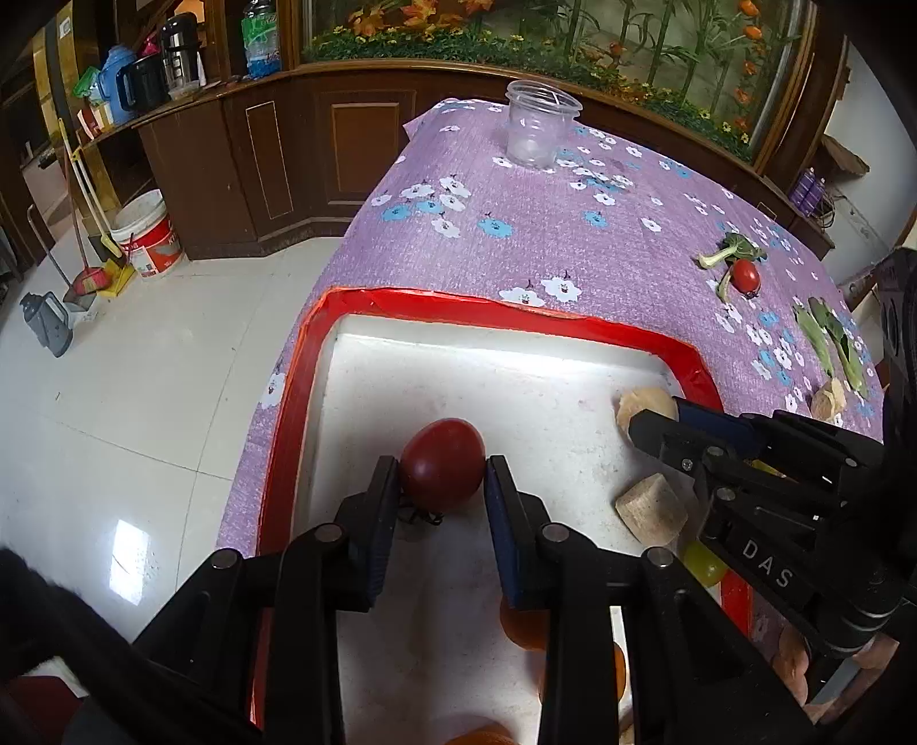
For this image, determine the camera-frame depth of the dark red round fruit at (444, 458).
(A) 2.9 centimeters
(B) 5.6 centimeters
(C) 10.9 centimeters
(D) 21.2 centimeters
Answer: C
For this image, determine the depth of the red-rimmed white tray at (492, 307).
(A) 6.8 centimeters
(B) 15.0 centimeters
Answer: B
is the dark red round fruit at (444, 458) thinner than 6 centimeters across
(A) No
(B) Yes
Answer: B
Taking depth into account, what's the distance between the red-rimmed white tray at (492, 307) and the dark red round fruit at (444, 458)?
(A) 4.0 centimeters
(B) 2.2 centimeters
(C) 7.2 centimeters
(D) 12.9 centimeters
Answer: C
